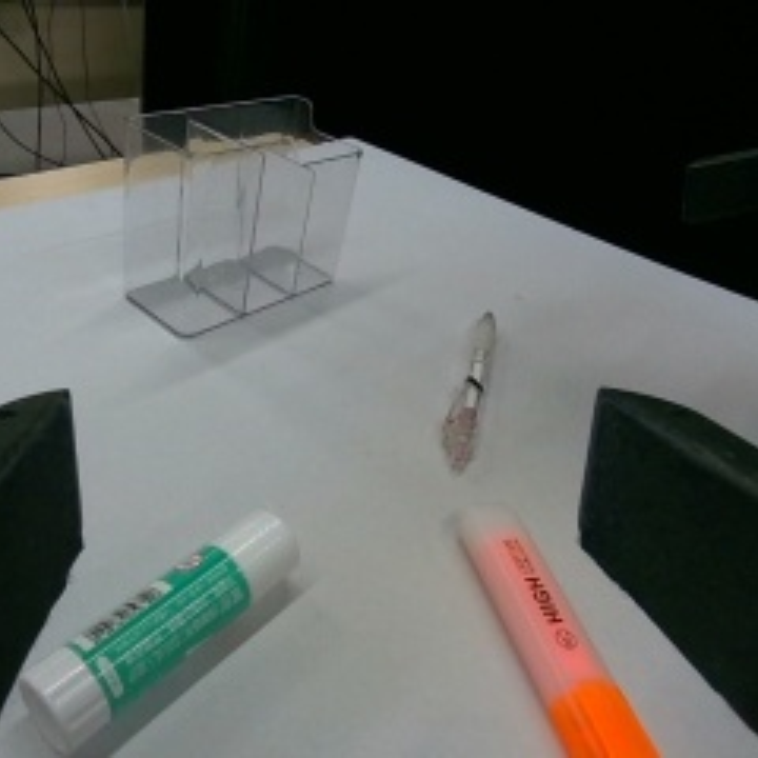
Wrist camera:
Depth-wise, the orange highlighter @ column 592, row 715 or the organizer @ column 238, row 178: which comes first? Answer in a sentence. Pretty sure it's the orange highlighter.
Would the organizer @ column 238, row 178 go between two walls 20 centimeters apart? Yes.
